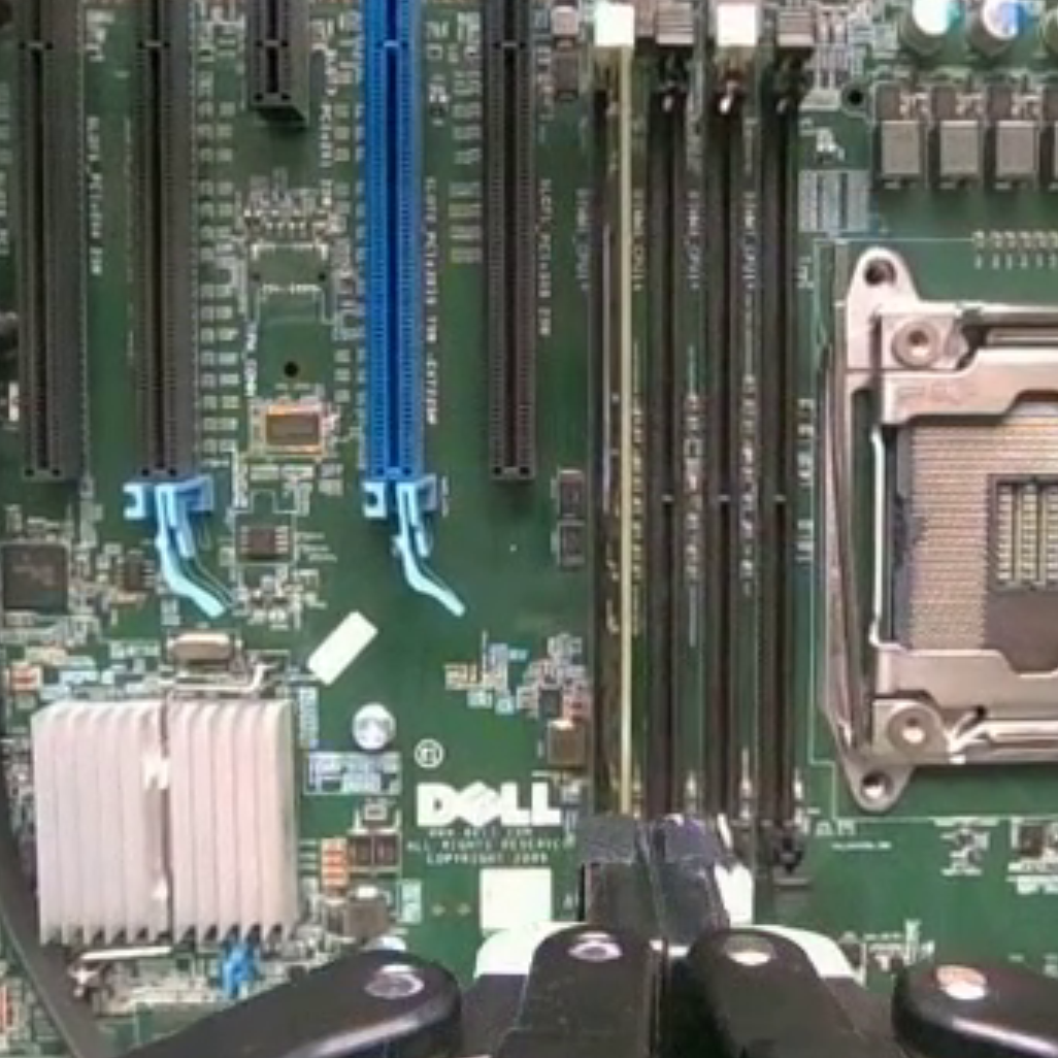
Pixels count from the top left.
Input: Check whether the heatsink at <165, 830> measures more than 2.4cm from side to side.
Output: Yes
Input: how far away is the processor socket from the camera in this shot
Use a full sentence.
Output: Looking through the camera, the processor socket is about 22.2cm away.
